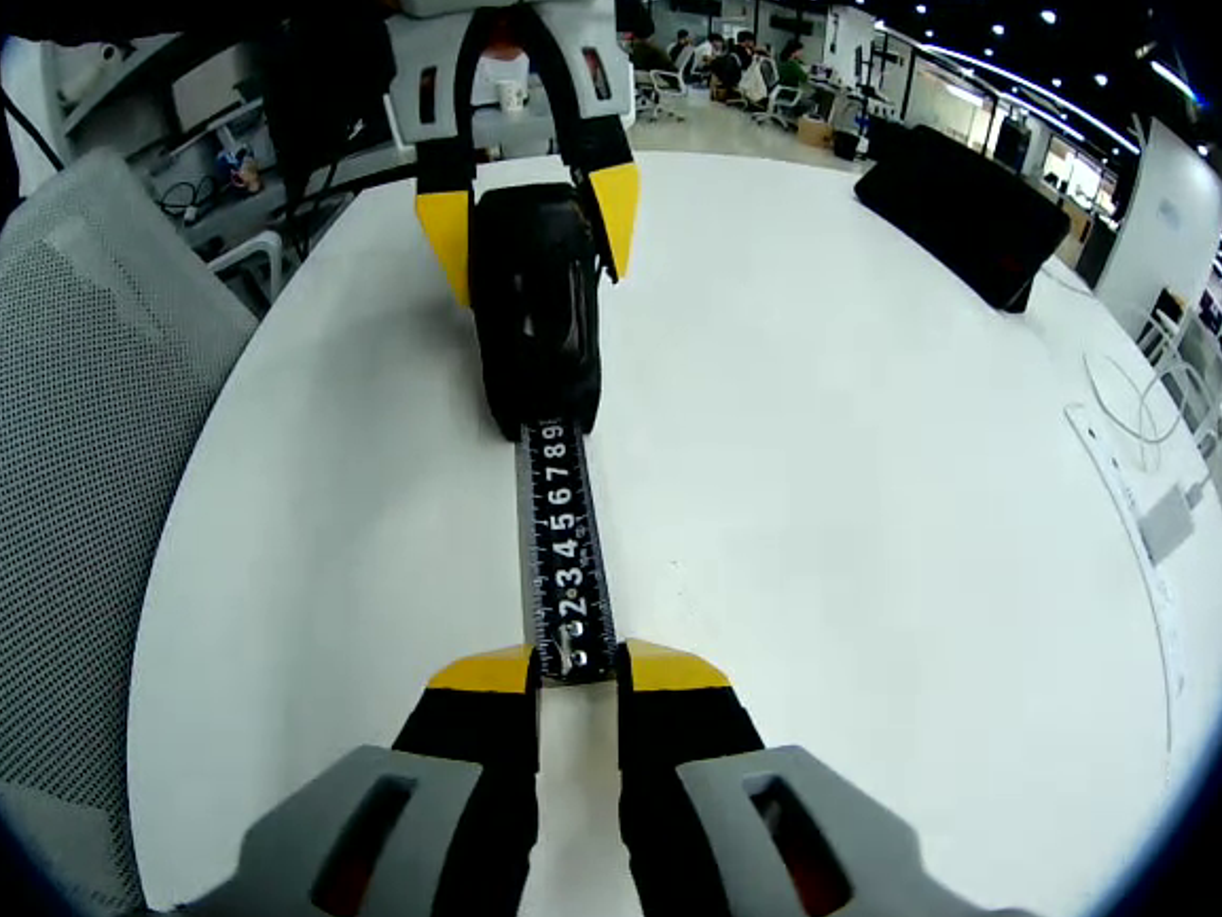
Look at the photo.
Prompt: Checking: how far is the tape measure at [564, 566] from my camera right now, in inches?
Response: ~5 in.

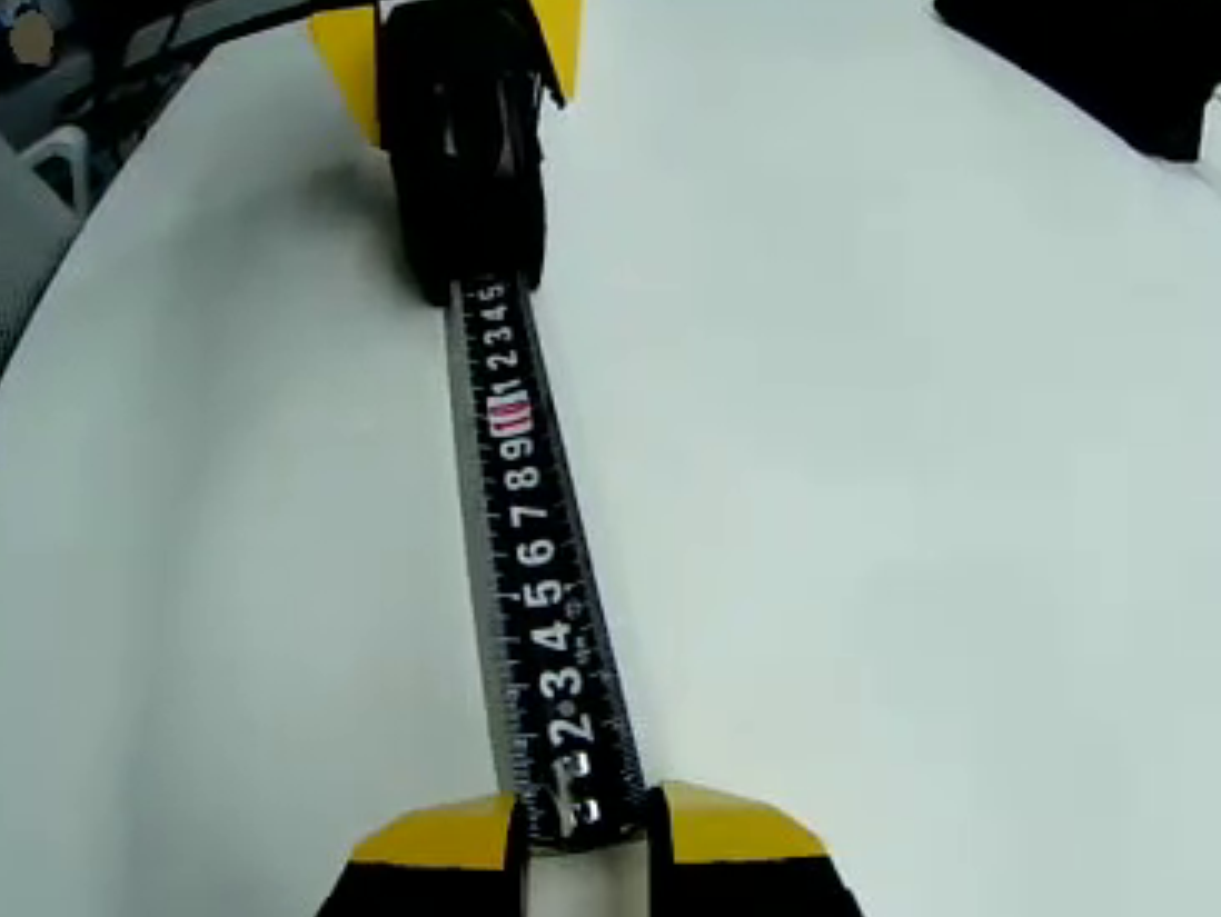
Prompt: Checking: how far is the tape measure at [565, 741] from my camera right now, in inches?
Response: ~5 in.

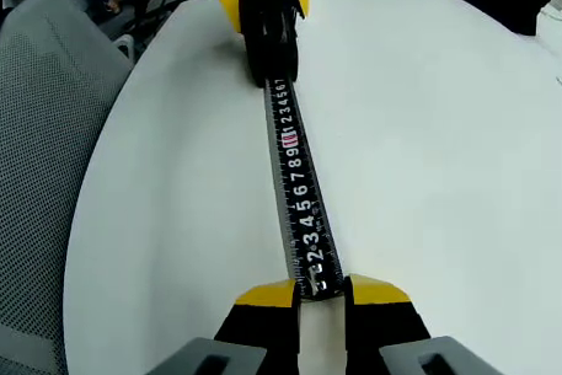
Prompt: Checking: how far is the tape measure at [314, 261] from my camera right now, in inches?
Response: ~5 in.

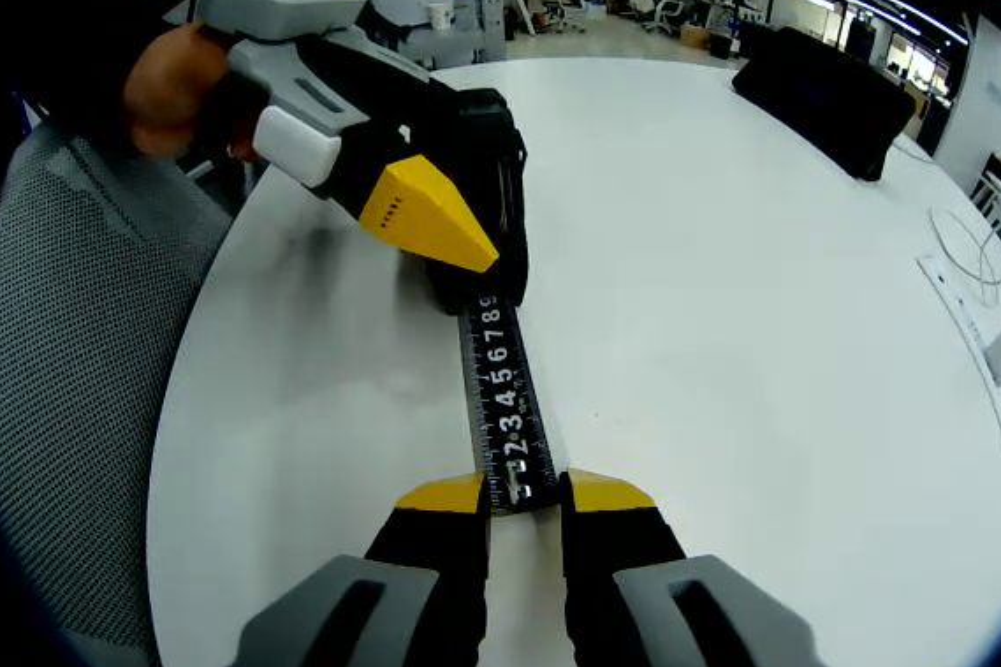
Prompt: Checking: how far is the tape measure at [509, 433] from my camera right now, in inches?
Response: ~5 in.

